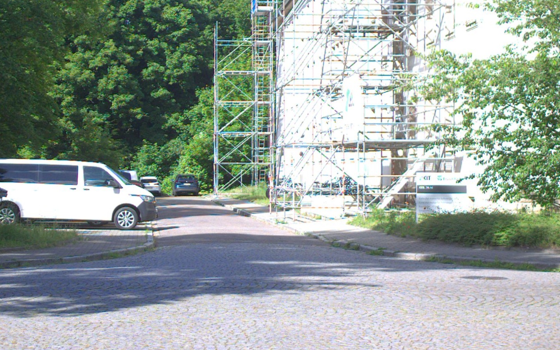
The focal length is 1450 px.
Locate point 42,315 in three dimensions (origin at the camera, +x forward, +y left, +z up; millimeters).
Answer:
(15595, 2563, -1506)

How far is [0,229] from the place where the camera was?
95.5ft

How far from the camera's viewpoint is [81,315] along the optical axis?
15.7 m

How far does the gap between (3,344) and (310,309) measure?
4.60m

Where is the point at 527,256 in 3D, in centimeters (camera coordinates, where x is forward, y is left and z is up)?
(2782, -470, -154)

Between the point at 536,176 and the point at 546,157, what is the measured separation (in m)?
0.45

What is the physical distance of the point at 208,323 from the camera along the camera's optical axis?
49.0 feet

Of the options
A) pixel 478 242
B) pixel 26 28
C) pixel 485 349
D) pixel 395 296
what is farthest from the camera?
pixel 26 28

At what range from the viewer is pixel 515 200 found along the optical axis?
104ft

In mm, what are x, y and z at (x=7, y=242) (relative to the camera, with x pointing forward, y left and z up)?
(28708, 5418, -1329)

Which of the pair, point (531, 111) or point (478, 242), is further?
point (531, 111)

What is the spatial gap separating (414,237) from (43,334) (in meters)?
21.3

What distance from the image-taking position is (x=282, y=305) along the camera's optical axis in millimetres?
17046

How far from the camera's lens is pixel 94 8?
70853 millimetres

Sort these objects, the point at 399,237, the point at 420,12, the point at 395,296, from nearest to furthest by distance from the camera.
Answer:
the point at 395,296 < the point at 399,237 < the point at 420,12

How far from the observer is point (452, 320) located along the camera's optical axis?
51.8ft

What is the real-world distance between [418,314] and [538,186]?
15.8 meters

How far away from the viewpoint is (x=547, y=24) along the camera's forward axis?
31.9 metres

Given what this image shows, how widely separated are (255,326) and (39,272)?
8425 millimetres

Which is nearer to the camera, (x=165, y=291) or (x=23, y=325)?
(x=23, y=325)

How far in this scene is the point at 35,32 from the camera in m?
58.6

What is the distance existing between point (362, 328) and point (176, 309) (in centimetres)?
262

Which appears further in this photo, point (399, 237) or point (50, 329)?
point (399, 237)
